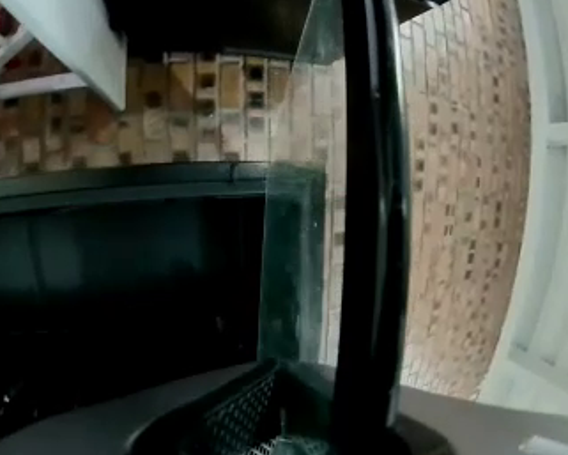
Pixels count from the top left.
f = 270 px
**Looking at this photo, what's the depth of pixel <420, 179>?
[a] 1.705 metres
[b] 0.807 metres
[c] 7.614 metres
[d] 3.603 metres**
b

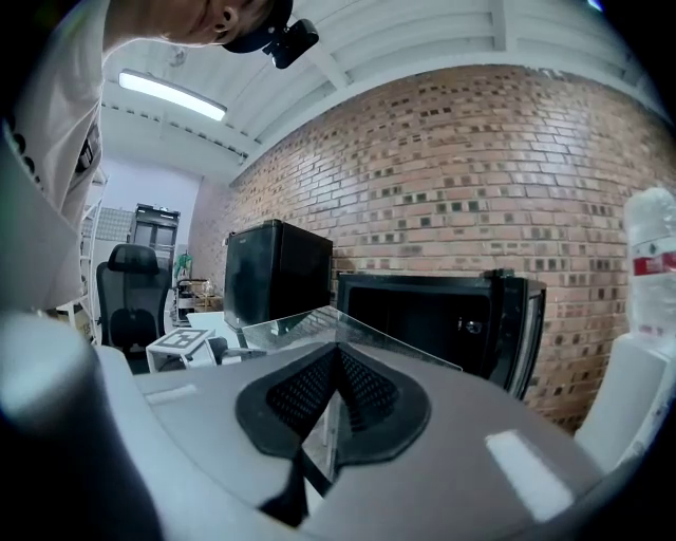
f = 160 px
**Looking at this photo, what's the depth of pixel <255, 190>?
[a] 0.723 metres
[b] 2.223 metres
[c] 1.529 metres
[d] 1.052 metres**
c

